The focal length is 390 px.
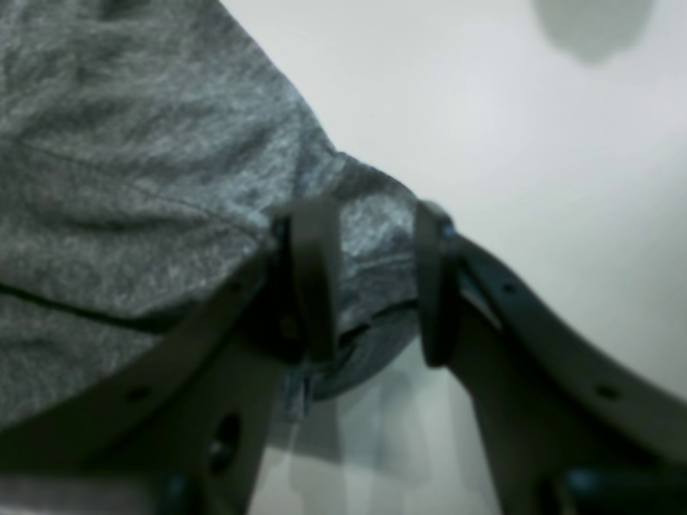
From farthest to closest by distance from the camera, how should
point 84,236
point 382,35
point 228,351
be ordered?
point 382,35, point 84,236, point 228,351

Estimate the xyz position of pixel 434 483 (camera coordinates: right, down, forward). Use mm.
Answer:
(41, 103, 175)

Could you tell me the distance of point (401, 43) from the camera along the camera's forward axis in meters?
0.215

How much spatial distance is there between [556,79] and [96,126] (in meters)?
0.226

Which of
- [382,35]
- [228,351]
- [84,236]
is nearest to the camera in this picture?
[228,351]

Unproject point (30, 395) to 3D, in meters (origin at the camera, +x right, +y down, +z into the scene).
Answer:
(-0.115, 0.051, 0.153)

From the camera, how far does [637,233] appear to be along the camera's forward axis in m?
0.196

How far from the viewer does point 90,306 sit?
147 millimetres

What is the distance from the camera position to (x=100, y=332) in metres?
0.148

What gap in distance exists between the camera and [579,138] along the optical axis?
0.674 feet

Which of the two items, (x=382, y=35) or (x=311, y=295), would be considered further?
(x=382, y=35)

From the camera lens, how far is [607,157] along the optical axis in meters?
0.204

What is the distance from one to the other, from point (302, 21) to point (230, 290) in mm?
190

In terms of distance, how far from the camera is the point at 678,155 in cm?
20.3

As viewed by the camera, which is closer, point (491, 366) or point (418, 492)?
point (491, 366)

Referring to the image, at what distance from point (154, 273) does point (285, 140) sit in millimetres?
69

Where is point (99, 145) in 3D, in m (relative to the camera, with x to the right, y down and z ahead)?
(-0.090, -0.042, 0.153)

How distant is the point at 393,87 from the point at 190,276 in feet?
0.475

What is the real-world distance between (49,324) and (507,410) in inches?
6.31

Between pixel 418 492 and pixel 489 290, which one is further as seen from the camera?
pixel 418 492

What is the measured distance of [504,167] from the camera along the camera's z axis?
0.203 meters

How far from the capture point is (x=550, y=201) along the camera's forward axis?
200 millimetres

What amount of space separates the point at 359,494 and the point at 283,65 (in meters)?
0.216
